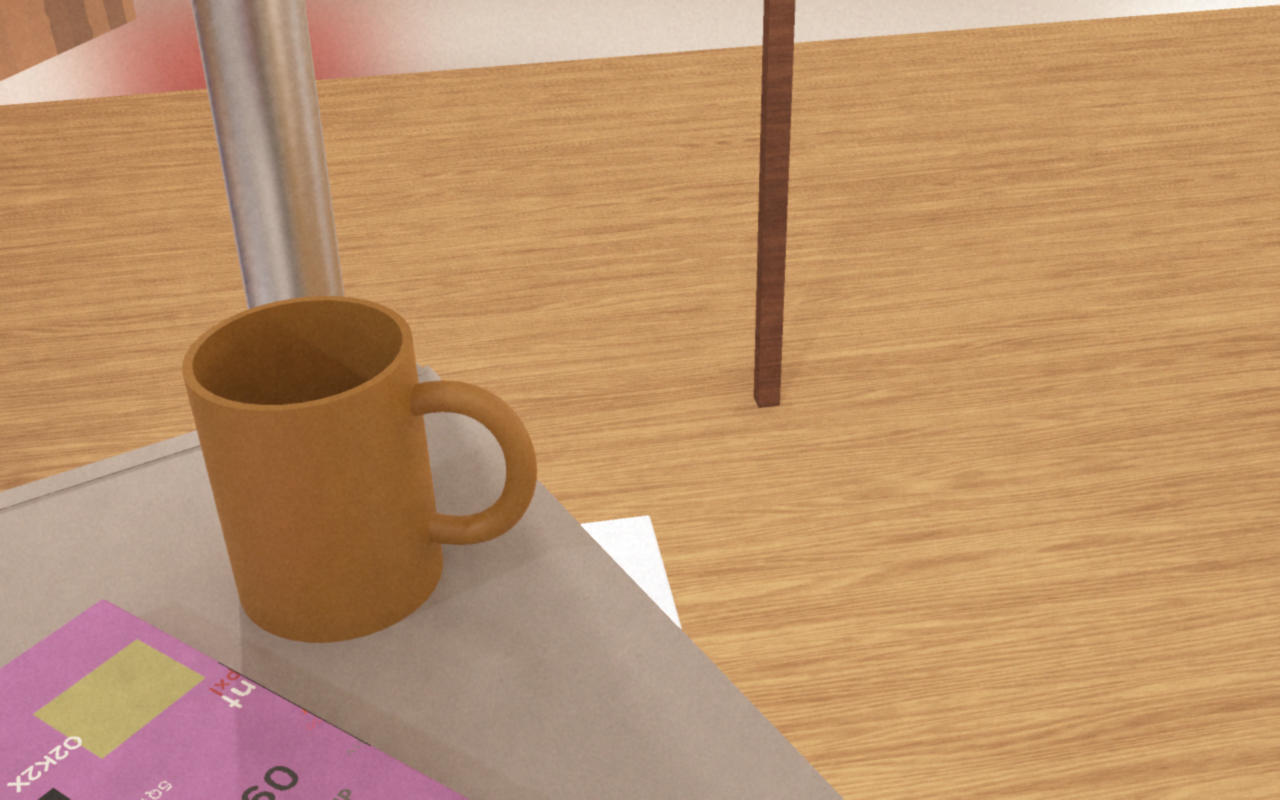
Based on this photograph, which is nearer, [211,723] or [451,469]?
[211,723]

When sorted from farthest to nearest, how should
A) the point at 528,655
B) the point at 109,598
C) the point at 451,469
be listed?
the point at 451,469 > the point at 109,598 > the point at 528,655

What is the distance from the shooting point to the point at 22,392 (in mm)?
3195

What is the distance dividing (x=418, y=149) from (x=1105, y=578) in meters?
2.843

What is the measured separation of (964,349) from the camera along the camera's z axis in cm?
325.2

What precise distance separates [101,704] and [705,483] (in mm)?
2446

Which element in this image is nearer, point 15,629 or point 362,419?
point 362,419

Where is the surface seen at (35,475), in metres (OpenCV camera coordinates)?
(-1.348, 0.168, 2.896)

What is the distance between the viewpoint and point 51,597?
44.0 cm

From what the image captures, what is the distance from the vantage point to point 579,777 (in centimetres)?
36.9

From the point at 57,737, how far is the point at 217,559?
0.316 ft

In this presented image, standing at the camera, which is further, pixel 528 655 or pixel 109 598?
pixel 109 598

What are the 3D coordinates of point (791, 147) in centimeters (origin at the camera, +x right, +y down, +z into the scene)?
(51.4, -85.6, 440.3)

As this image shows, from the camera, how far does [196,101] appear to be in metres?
4.945

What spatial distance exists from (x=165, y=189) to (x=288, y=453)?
4181mm

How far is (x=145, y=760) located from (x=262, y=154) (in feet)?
1.148

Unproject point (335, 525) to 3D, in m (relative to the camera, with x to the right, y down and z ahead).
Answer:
(-0.093, 0.038, 0.395)

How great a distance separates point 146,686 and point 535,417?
104.66 inches

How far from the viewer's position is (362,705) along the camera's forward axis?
1.295ft

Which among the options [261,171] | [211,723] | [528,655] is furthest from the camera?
[261,171]

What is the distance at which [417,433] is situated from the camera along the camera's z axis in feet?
1.342

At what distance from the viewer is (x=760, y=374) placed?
2997 millimetres

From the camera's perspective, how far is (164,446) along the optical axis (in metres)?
0.515
